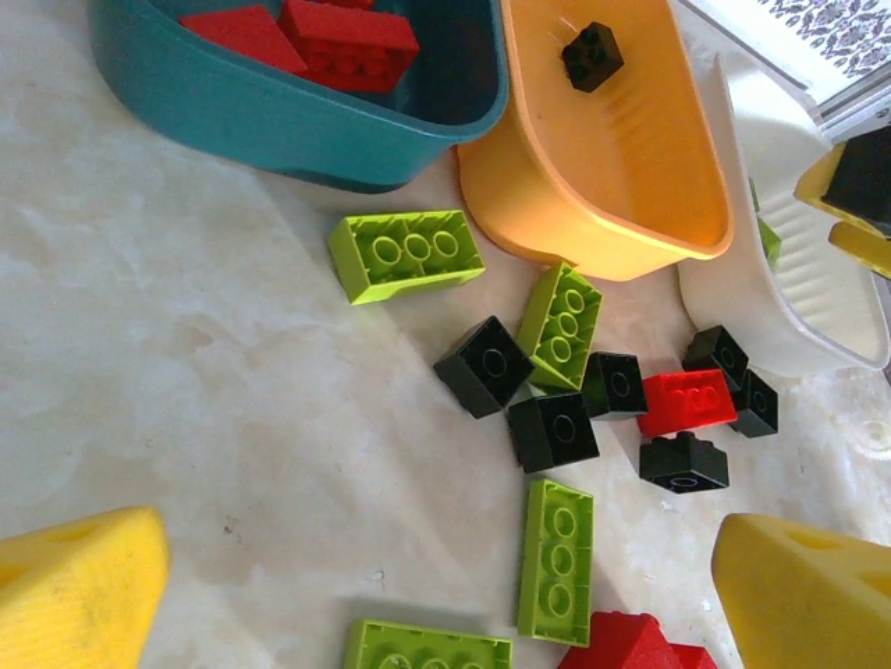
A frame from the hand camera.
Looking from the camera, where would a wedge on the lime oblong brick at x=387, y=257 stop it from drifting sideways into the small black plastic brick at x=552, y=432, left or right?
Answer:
Right
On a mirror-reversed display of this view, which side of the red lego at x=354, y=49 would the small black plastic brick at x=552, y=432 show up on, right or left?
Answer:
Left
